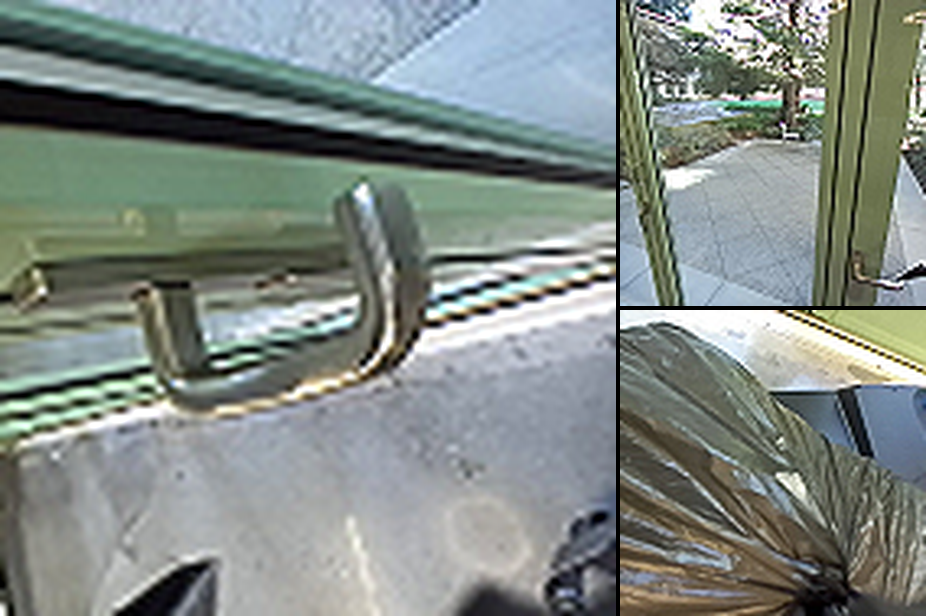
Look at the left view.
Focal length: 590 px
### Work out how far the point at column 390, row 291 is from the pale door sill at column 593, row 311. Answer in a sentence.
Measured point to point, the point at column 390, row 291 and the pale door sill at column 593, row 311 are 1130 millimeters apart.

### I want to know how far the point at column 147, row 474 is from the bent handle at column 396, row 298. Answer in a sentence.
The segment joining the point at column 147, row 474 and the bent handle at column 396, row 298 has a length of 2567 millimeters.

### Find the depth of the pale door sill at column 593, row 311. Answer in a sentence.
In this image, the depth of the pale door sill at column 593, row 311 is roughly 1141 millimeters.

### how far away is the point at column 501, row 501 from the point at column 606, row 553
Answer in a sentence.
The distance from the point at column 606, row 553 to the point at column 501, row 501 is 390 millimeters.

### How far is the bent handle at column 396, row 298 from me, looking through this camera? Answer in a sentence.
The z-distance from the camera to the bent handle at column 396, row 298 is 146 millimeters.

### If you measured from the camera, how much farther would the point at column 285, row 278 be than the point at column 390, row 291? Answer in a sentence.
The point at column 285, row 278 sits deeper in the scene than the point at column 390, row 291, by 135 millimeters.

